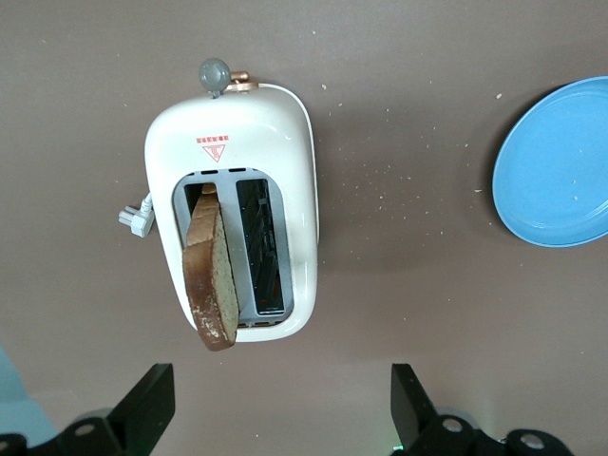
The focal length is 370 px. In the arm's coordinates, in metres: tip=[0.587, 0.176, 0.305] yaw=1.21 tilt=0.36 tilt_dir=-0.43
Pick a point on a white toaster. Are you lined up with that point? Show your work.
White toaster: at (275, 143)
Going straight down, the gripper lands at: (298, 228)
Offset right in the image ≈ -0.014 m
Offset up in the image ≈ 0.069 m
Image right, in the arm's axes = (cos(yaw), sin(yaw)) = (cos(1.21), sin(1.21)) = (0.353, 0.936)
Image up, in the arm's axes = (-sin(yaw), cos(yaw)) = (-0.936, 0.353)
Move = offset right × image right + offset up × image up = -0.014 × (0.353, 0.936) + 0.069 × (-0.936, 0.353) = (-0.070, 0.011) m
New position = tip + move = (0.587, 0.176) + (-0.070, 0.011) = (0.517, 0.187) m
Distance to move = √((-0.070)² + 0.011²) = 0.071 m
Lined up (within 0.02 m)? 0.071 ≥ 0.02, so no
